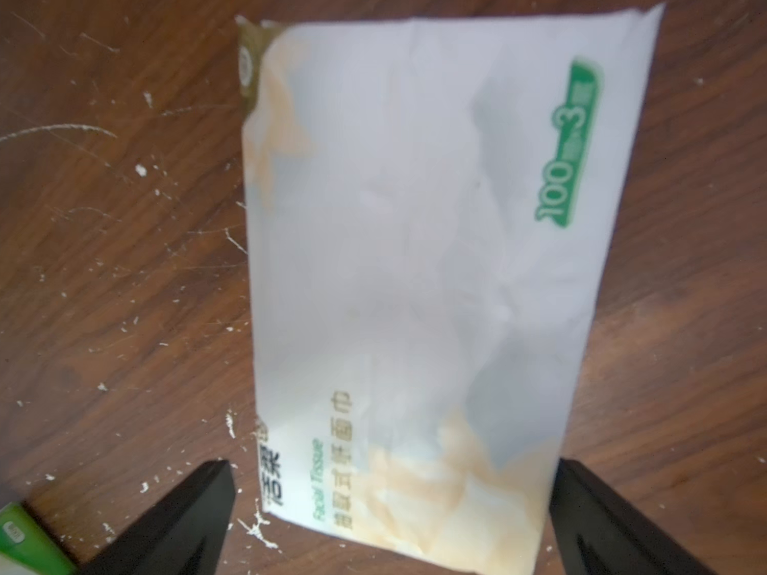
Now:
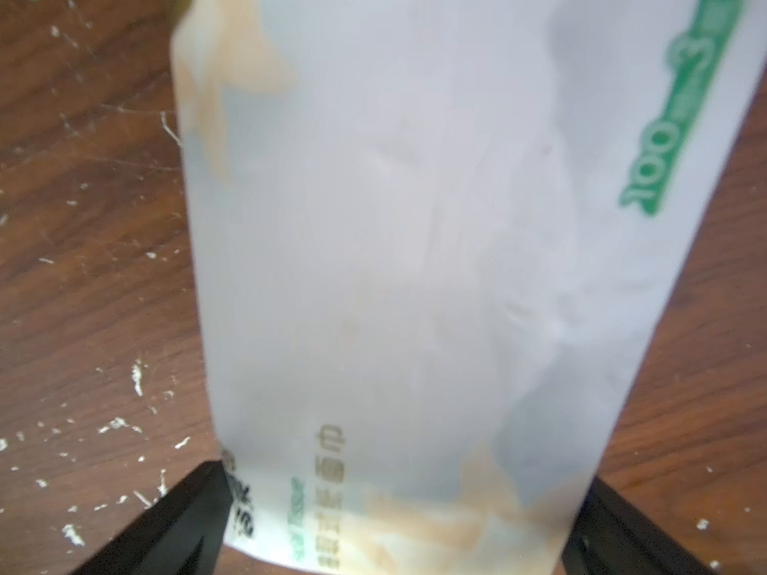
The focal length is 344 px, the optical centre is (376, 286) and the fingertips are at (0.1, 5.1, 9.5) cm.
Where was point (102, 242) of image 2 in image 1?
[197, 324]
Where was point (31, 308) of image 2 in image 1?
[157, 380]
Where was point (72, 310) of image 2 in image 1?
[183, 378]
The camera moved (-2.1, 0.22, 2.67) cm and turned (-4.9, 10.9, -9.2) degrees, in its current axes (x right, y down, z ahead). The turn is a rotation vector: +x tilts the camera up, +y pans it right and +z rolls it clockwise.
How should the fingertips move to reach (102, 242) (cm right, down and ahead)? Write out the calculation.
Match in image 1: (197, 324)
Lens distortion: small, but non-square pixels can throw off triangulation
Depth ≈ 12.3 cm
Right of the camera = (x - centre x) * depth / focal length = (102 - 376) * 12.3 / 344 = -9.8 cm
Down from the camera = (y - centre y) * depth / focal length = (242 - 286) * 12.3 / 344 = -1.6 cm
Offset = (right, down, depth) - fingertips = (-9.8, -1.6, 12.3) - (0.1, 5.1, 9.5) = (-9.9, -6.7, 2.8) cm
Between the fingers? no
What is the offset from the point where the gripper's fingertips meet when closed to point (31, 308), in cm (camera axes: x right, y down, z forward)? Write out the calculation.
Match in image 1: (157, 380)
Lens distortion: small
With the camera's turn undone = (157, 380) rotated by (4.9, -10.9, 9.2) degrees = (44, 315)
Parallax in x = 44 - 31 = 13 px
Pixels from centre = 44 - 376 = -332 px
Depth = (focal length * move right - pixels from centre * move ahead) / parallax = (344 * (-2.1) - (-332) * 2.67) / 13 = (-722.4 - (-886.44)) / 13 = 164.04 / 13 = 12.6 cm
Right of the camera = (x - centre x) * depth / focal length = (31 - 376) * 12.6 / 344 = -12.6 cm
Down from the camera = (y - centre y) * depth / focal length = (308 - 286) * 12.6 / 344 = 0.8 cm
Offset = (right, down, depth) - fingertips = (-12.6, 0.8, 12.6) - (0.1, 5.1, 9.5) = (-12.7, -4.3, 3.1) cm
Between the fingers? no
